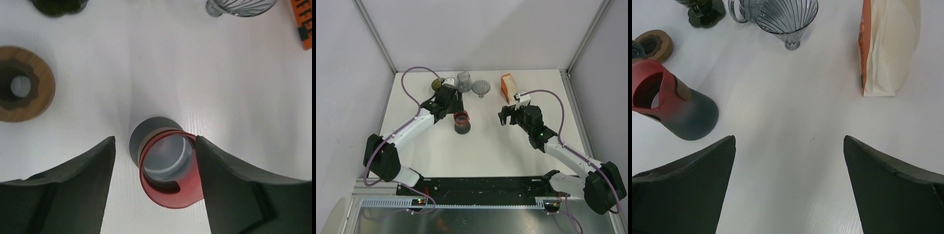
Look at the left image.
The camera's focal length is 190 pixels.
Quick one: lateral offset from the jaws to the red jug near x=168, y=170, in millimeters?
right 19 mm
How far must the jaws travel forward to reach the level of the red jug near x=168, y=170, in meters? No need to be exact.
0.05 m
